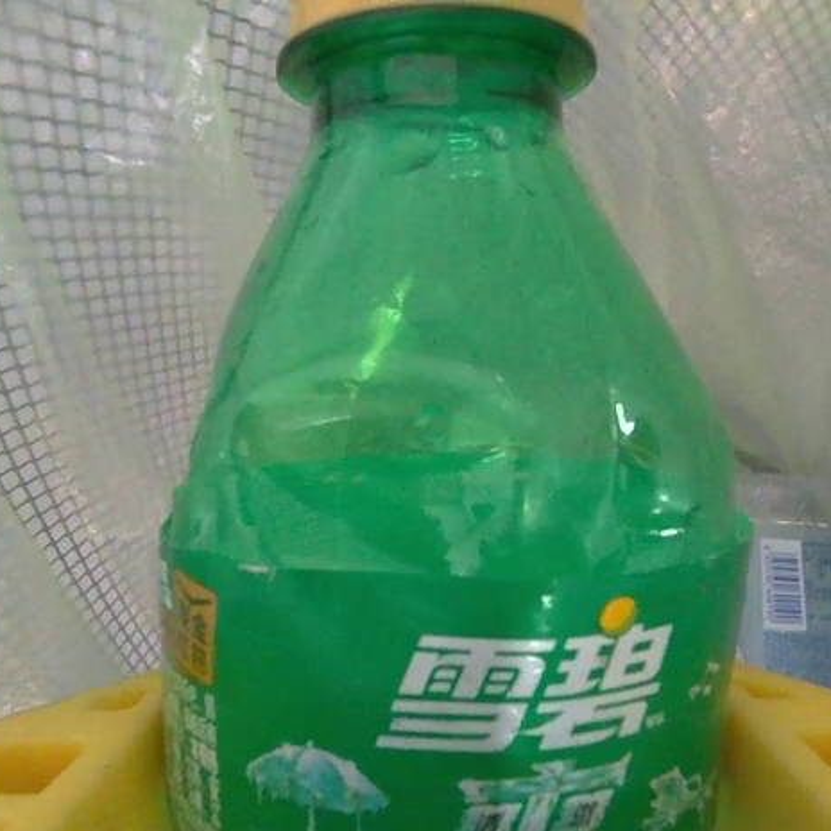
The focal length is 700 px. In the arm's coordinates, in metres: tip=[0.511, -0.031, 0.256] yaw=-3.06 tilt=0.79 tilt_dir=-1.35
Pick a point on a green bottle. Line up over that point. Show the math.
Green bottle: pixel (452, 520)
Going straight down, the gripper lands at: (443, 695)
Offset right in the picture ≈ 0.007 m
Offset up in the picture ≈ 0.013 m
Picture right, in the arm's axes = (cos(yaw), sin(yaw)) = (cos(-3.06), sin(-3.06)) = (-0.997, -0.082)
Picture up, in the arm's axes = (-sin(yaw), cos(yaw)) = (0.082, -0.997)
Move = offset right * picture right + offset up * picture up = 0.007 * (-0.997, -0.082) + 0.013 * (0.082, -0.997) = (-0.006, -0.014) m
Goal = tip + move = (0.511, -0.031) + (-0.006, -0.014) = (0.505, -0.045) m
Length of the move = sqrt((-0.006)^2 + (-0.014)^2) = 0.015 m
Lined up to begin with (within 0.02 m)? 0.015 < 0.02, so yes
